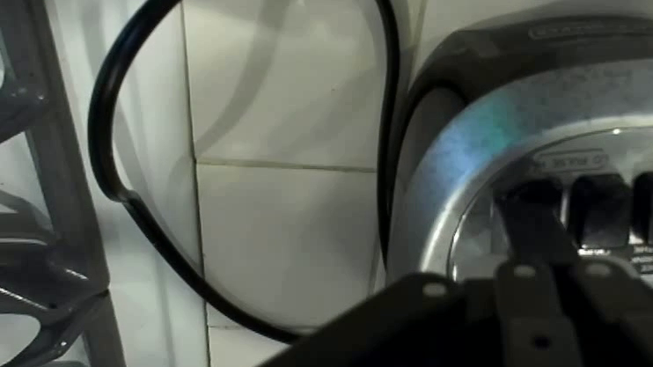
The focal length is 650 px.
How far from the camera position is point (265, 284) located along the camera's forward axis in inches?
12.88

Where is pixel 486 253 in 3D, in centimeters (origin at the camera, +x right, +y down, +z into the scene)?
(4.4, 1.9, 17.5)

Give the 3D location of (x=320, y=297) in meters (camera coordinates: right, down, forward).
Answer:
(-0.002, 0.058, 0.334)

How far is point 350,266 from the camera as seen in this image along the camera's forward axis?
31.8 cm

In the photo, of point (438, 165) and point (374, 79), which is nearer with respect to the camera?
point (438, 165)

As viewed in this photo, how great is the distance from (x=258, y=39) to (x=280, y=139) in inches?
1.81

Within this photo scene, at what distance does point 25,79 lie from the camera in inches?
9.58

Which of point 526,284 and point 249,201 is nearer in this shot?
point 526,284

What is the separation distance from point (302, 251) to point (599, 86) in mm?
176

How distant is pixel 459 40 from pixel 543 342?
0.478 feet

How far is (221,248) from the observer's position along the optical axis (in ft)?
1.013

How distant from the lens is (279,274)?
1.055 feet

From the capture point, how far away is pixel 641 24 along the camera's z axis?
0.203 meters

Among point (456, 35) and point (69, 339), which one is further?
point (69, 339)

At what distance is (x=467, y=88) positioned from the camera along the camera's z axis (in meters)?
0.189

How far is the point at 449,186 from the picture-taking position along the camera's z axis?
0.569 feet

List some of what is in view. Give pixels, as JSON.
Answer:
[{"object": "black cord", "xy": [108, 82]}]
